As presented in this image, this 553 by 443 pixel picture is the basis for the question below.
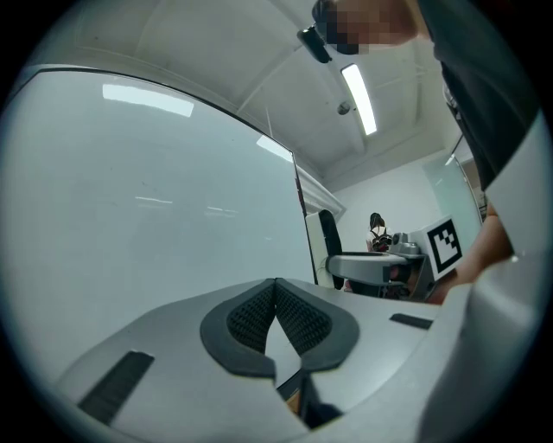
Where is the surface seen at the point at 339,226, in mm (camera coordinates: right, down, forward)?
(1546, 177, 3002)

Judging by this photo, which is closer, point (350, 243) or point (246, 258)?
point (246, 258)

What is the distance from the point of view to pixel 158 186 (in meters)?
0.196

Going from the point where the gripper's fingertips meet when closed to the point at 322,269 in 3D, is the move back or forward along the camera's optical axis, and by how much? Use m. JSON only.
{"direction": "forward", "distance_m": 0.055}

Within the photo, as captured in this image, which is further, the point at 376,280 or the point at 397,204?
the point at 397,204

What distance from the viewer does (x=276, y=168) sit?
1.619 feet

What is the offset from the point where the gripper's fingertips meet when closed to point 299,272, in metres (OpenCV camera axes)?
(0.072, 0.131, 0.311)

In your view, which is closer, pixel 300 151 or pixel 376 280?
pixel 376 280

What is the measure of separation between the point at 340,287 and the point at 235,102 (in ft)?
7.335

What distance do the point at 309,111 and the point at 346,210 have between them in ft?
7.442

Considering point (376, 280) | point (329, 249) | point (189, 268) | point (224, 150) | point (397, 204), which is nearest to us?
point (376, 280)

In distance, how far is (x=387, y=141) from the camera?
2.264 metres

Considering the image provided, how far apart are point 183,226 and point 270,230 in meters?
0.227

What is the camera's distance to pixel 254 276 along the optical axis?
29.8cm

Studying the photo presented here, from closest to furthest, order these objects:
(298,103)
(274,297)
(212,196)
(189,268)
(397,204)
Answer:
(274,297) < (189,268) < (212,196) < (298,103) < (397,204)

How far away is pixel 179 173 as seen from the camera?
0.231m

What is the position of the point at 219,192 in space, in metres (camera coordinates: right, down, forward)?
(-0.134, -0.064, 0.294)

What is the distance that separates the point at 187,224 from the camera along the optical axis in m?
0.223

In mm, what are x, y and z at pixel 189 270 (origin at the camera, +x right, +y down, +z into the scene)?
(-157, 94, 203)

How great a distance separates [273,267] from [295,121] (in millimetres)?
2504

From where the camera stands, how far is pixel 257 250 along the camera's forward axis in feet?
1.072

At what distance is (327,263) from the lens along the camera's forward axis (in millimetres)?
158

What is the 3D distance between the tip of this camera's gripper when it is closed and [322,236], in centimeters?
9.3

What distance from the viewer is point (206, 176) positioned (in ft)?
0.914

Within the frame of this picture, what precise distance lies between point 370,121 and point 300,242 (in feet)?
7.682

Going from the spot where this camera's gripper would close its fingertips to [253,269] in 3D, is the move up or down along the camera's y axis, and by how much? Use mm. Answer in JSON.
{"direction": "down", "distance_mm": 69}

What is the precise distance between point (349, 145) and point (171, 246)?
139.86 inches
